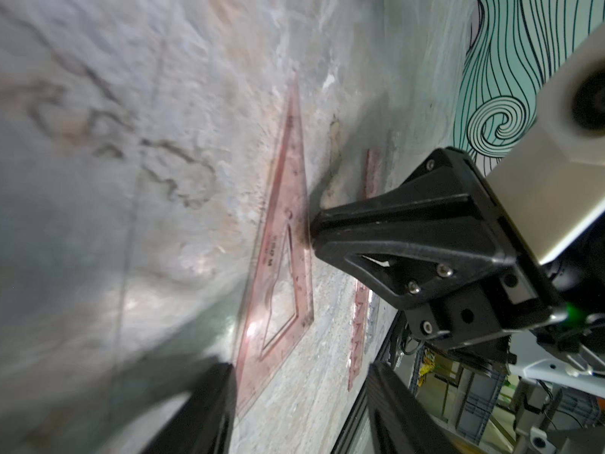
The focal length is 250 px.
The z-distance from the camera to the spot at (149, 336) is 6.8 centimetres.
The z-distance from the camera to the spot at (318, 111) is 11.4 centimetres.
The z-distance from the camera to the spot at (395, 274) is 15.4 centimetres.
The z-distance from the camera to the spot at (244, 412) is 11.1 centimetres.
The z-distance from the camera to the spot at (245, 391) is 10.9 centimetres.
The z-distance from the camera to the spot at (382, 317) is 31.0 centimetres.
